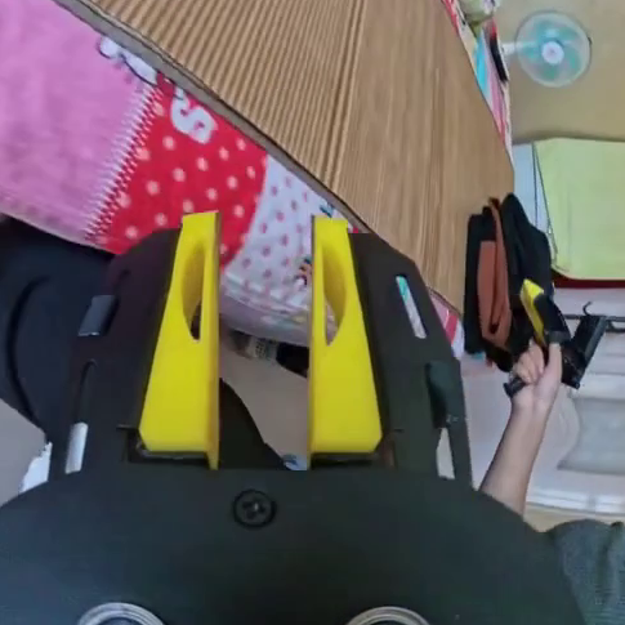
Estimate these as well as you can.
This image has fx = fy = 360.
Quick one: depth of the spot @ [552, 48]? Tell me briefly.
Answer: Roughly 1.026 m from the viewpoint.
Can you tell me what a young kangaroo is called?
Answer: A joey
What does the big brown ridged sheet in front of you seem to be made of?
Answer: It seems to be made of corrugated cardboard.
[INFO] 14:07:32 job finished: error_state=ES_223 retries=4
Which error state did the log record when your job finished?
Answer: The log recorded error state ES_223.
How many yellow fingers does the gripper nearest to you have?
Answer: It has two yellow fingers.
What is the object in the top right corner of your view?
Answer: It is an electric fan.
